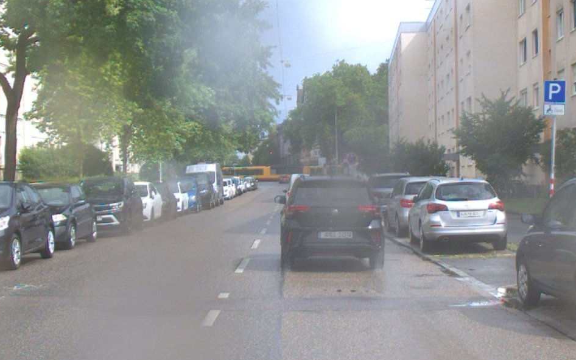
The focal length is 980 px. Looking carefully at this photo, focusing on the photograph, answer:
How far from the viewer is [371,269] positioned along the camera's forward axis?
53.7 ft

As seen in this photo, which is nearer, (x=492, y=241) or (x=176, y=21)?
(x=492, y=241)

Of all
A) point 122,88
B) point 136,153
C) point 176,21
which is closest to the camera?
point 176,21

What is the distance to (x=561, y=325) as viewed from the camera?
32.2 feet

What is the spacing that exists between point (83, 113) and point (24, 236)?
28.4m

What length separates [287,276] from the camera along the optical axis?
51.0 ft

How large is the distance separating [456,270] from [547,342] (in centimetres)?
738

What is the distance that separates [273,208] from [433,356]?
761cm

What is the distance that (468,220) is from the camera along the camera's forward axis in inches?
776

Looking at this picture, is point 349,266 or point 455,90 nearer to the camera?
point 349,266

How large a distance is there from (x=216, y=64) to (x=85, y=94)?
42.4 ft

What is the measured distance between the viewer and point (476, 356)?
8358mm

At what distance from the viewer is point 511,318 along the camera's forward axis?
34.1ft

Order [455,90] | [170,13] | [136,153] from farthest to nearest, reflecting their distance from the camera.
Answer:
[455,90] > [136,153] > [170,13]

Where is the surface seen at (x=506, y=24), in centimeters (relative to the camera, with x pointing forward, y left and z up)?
(5891, -1321, 899)

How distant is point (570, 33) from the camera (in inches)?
1724

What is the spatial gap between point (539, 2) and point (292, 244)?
38.8 metres

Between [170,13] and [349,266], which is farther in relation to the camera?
[170,13]

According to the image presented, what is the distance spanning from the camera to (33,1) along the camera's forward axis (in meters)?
28.6

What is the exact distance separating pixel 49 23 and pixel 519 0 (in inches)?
1436

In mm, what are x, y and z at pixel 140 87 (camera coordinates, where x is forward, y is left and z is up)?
(37616, 5585, 3347)

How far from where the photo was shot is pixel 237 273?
15636mm

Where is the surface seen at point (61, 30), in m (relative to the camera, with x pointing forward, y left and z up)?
(27.96, 6.36, 4.01)
